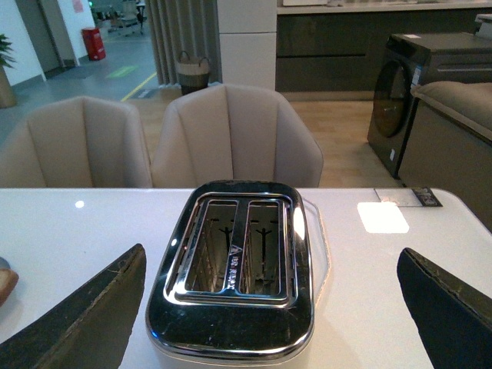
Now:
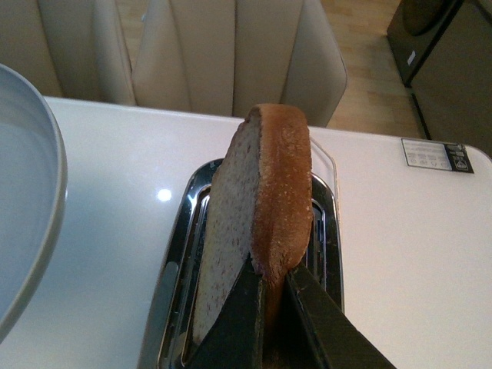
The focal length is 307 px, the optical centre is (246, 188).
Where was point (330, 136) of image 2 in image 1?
[313, 192]
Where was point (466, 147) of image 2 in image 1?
[431, 189]
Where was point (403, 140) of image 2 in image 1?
[375, 189]
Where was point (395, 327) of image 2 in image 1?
[392, 330]
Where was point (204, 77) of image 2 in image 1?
[208, 167]
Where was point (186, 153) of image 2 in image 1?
hidden
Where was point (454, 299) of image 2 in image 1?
hidden
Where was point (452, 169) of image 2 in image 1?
[422, 205]
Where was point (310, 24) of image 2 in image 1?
[286, 120]
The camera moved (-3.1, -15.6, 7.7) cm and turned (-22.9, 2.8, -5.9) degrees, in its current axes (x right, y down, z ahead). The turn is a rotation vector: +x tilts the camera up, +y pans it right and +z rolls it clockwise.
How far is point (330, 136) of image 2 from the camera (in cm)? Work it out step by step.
Same point in image 1: (313, 192)
Lens distortion: small
Corrected for the turn = (313, 192) rotated by (22.9, -2.8, 5.9) degrees = (307, 71)
Shift in y = 71 − 136 = -65 px
Pixels from centre = 71 − 188 = -117 px
Depth = (focal length × move down − pixels from centre × move ahead) ÷ shift = (307 × (-15.6) − (-117) × 7.7) ÷ (-65) = (-4789.2 − (-900.9)) ÷ (-65) = -3888.3 ÷ (-65) = 59.8 cm
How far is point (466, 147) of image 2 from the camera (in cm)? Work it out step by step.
Same point in image 1: (431, 189)
Lens distortion: small
Corrected for the turn = (431, 189) rotated by (22.9, -2.8, 5.9) degrees = (428, 82)
Shift in y = 82 − 147 = -65 px
Pixels from centre = 82 − 188 = -106 px
Depth = (focal length × move down − pixels from centre × move ahead) ÷ shift = (307 × (-15.6) − (-106) × 7.7) ÷ (-65) = (-4789.2 − (-816.2)) ÷ (-65) = -3973 ÷ (-65) = 61.1 cm
